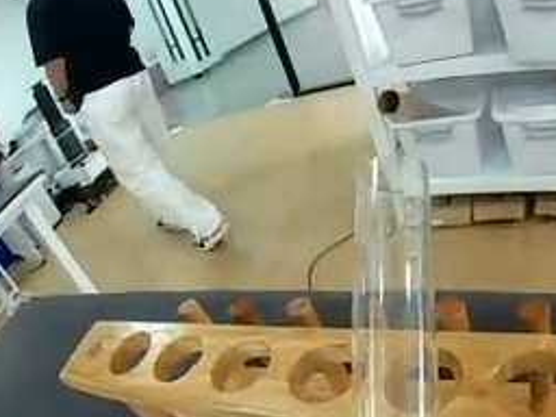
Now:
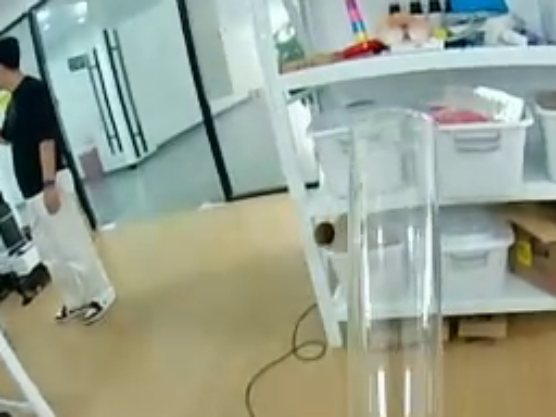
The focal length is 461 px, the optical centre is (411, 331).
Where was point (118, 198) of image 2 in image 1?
[184, 105]
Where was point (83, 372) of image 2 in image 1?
[145, 269]
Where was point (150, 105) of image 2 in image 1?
[209, 12]
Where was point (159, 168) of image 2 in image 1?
[225, 74]
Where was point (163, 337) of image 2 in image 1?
[227, 228]
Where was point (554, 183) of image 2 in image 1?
out of view
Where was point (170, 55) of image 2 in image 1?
out of view
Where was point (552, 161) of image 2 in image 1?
out of view
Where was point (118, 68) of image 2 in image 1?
out of view
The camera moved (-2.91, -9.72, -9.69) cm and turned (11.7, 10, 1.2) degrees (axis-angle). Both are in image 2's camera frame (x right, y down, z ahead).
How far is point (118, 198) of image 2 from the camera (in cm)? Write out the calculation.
In image 1: (184, 105)
Lens distortion: too large to triangulate
Depth by eye ≈ 367.1 cm
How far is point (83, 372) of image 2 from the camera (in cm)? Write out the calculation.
In image 1: (145, 269)
Lens distortion: too large to triangulate
Depth by eye ≈ 188.6 cm
